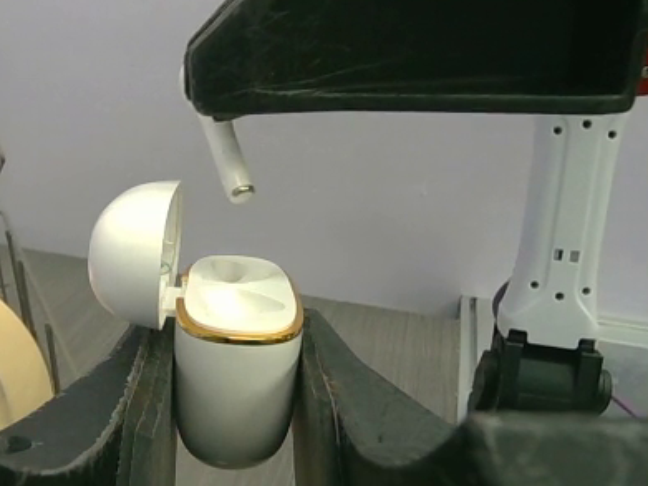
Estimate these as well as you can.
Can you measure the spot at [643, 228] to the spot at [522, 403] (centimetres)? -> That's roughly 37.5 centimetres.
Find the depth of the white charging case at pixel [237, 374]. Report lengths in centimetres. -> 10.5 centimetres.
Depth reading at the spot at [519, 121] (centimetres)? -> The spot at [519, 121] sits about 74.1 centimetres away.
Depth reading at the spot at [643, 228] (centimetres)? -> Roughly 76.8 centimetres from the viewpoint.
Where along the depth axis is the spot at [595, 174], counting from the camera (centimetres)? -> The spot at [595, 174] sits about 46.3 centimetres away.
